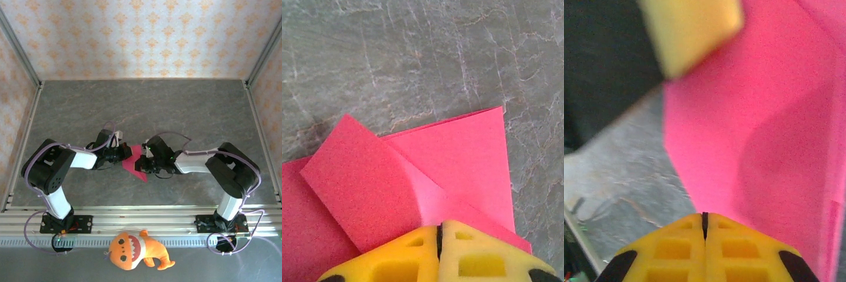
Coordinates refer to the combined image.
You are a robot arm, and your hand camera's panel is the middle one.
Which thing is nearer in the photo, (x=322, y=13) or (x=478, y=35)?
(x=322, y=13)

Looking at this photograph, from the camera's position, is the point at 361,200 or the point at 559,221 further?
the point at 559,221

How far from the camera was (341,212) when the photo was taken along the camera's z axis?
71mm

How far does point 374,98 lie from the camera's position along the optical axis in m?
0.08

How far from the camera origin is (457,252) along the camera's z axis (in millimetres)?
72

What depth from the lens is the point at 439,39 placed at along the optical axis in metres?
0.10

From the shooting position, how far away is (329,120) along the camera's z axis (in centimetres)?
7.4

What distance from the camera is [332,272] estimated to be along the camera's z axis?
6.7 centimetres

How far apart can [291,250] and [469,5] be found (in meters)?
0.09

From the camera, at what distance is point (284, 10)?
6.6cm

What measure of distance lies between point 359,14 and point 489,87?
0.191ft

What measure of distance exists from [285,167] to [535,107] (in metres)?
0.11

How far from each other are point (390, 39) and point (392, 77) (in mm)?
11

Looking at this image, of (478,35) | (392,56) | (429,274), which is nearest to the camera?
(429,274)

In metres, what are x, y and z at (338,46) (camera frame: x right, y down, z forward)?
(-0.021, -0.024, 0.074)

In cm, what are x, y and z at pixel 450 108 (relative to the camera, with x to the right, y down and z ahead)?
(1.0, -1.1, 10.1)

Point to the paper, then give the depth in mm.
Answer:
(460,166), 101 mm

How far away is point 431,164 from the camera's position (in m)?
0.09
